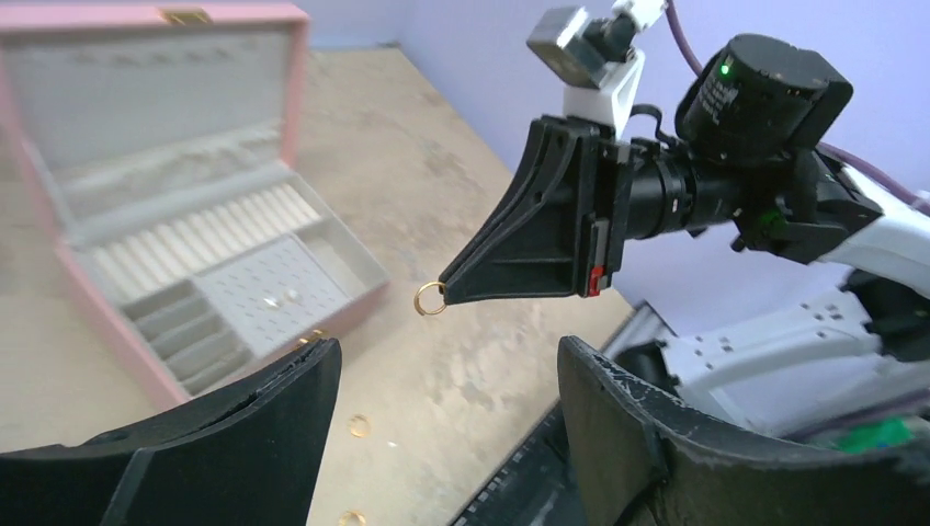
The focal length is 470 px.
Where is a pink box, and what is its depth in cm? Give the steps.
Location: (217, 265)
Edge pixels: (40, 220), (295, 142)
Size in the image = sqrt((295 - 40)^2 + (220 - 142)^2) = 267 px
Actual size: about 23.2 cm
Depth = focal length * actual size / size in the image = 470 * 23.2 / 267 = 40.8 cm
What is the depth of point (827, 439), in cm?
72.3
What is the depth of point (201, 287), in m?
0.407
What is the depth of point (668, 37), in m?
0.694
